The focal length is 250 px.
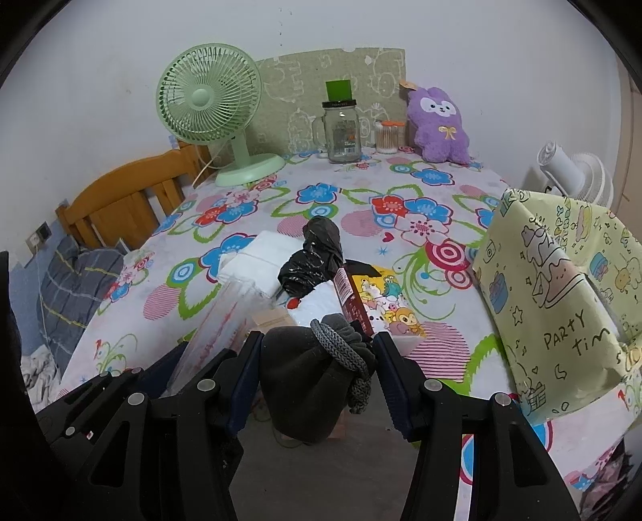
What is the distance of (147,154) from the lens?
1.906ft

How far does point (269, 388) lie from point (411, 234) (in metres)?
0.240

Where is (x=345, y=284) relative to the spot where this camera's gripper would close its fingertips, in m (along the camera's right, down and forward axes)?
(0.018, -0.030, 0.049)

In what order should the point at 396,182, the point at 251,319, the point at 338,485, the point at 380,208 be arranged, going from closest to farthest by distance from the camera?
the point at 338,485
the point at 251,319
the point at 380,208
the point at 396,182

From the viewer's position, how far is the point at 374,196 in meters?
0.355

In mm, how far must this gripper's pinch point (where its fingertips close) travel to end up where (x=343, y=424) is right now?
61

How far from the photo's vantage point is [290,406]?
0.315 ft

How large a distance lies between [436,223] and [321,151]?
0.419m

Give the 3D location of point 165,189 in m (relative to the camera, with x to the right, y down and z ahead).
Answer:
(-0.491, -0.272, 0.645)

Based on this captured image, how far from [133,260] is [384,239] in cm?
39.3

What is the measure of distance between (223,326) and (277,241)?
0.412ft

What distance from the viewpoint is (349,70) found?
44.9 centimetres

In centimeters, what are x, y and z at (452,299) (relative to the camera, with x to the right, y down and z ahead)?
(12.0, 2.3, 19.9)

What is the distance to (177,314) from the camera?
0.762 feet

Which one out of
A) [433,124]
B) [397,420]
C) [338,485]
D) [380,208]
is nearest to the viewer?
[397,420]

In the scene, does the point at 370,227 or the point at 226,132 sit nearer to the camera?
the point at 370,227

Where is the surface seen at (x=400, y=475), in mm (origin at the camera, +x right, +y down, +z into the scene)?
(49, 122, 107)

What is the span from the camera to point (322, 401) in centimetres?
9.2

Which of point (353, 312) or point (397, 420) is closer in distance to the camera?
point (397, 420)

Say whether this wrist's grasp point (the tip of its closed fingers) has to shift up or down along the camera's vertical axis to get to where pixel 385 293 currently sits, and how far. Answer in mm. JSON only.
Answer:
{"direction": "up", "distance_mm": 23}

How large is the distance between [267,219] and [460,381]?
312 mm

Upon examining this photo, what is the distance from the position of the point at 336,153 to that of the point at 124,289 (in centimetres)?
46.7

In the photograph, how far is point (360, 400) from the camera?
0.302 ft

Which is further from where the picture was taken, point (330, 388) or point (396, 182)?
point (396, 182)

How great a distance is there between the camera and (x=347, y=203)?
1.145 feet

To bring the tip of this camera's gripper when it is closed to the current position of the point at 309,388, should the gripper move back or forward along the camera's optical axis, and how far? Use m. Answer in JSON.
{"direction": "back", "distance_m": 0.033}

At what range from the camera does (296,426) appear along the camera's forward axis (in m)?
0.094
